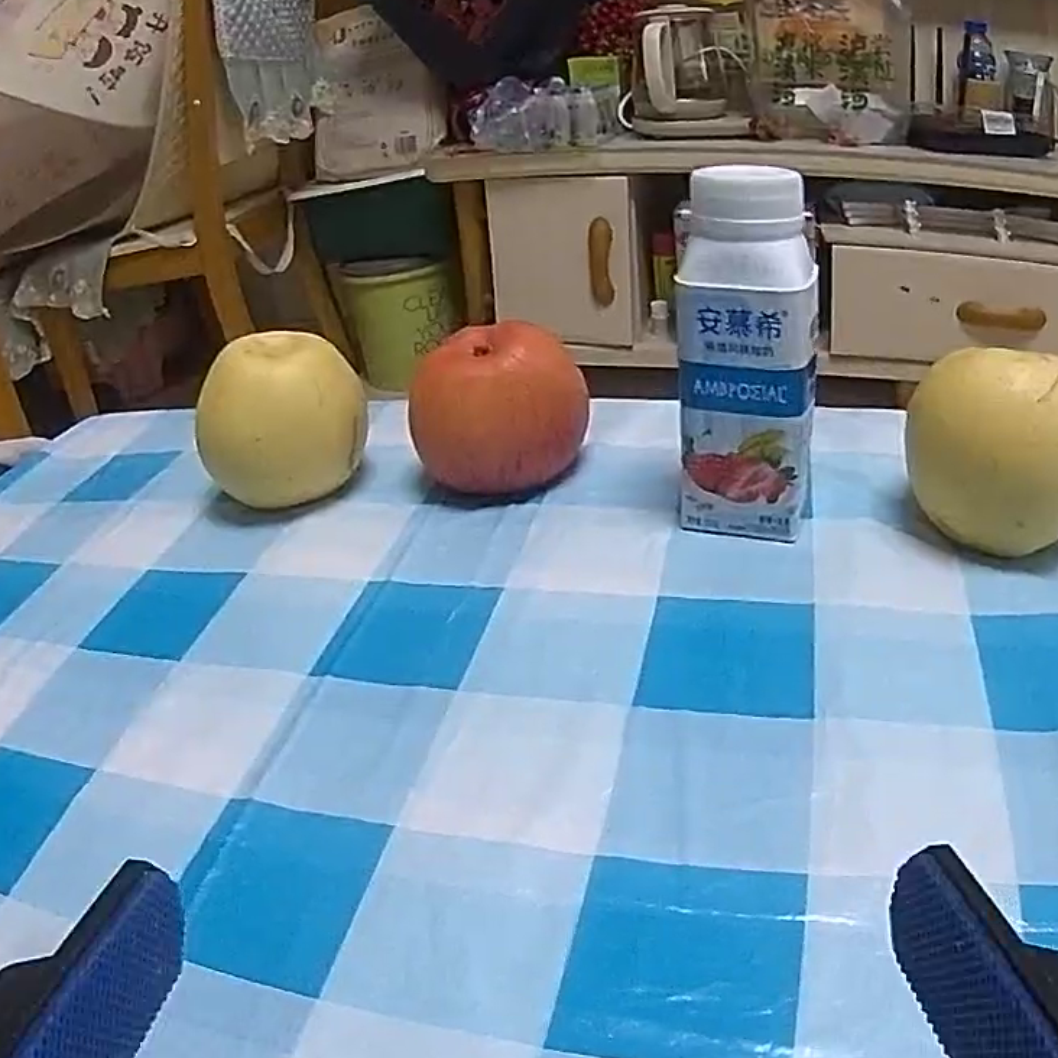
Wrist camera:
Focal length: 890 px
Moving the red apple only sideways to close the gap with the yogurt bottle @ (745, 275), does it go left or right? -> right
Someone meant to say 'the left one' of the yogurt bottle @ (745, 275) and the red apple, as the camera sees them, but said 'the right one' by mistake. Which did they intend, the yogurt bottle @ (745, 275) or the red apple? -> the red apple
